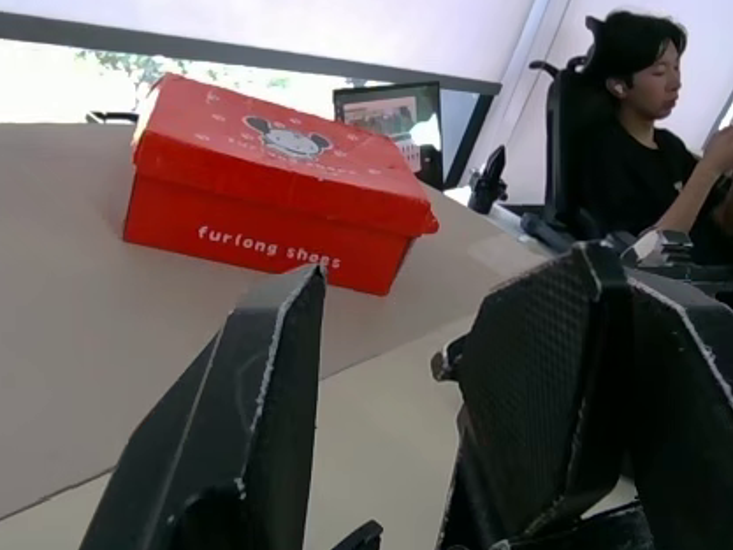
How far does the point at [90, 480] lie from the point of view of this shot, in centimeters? Roughly 31.6 centimeters.
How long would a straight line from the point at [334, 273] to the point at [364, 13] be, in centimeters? My estimate is 69.4 centimeters.
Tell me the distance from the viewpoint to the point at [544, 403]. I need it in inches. 3.4 inches or so.
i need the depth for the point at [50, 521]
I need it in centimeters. About 29.3 centimeters from the camera.
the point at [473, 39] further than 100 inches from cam nope
